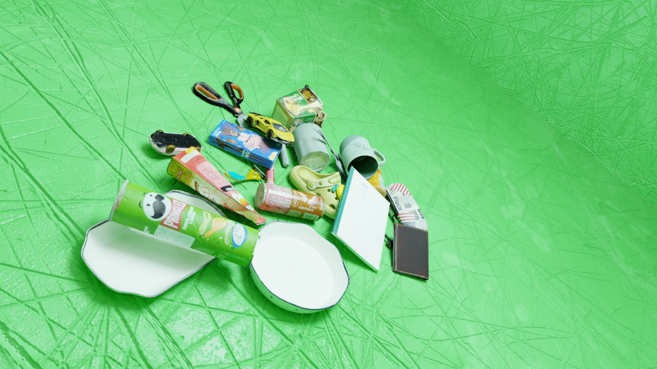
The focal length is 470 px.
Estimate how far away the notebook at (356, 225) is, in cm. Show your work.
Edges: (352, 167), (378, 270)
Physical size ≈ 24.3 cm
Size in the image = √((378 - 352)² + (270 - 167)²) = 106 px
Distance = focal length × physical size / size in the image = 470 × 24.3 / 106 = 107.7 cm
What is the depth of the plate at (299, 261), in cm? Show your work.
Edges: (249, 270), (346, 270)
Physical size ≈ 18.5 cm
Size in the image = 346 - 249 = 97 px
Distance = focal length × physical size / size in the image = 470 × 18.5 / 97 = 89.6 cm
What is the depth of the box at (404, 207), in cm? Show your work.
Edges: (397, 182), (423, 230)
Physical size ≈ 13.8 cm
Size in the image = √((423 - 397)² + (230 - 182)²) = 55 px
Distance = focal length × physical size / size in the image = 470 × 13.8 / 55 = 117.9 cm
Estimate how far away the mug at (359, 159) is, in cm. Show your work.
Edges: (341, 142), (374, 174)
Physical size ≈ 12.0 cm
Size in the image = √((374 - 341)² + (174 - 142)²) = 46 px
Distance = focal length × physical size / size in the image = 470 × 12.0 / 46 = 122.6 cm
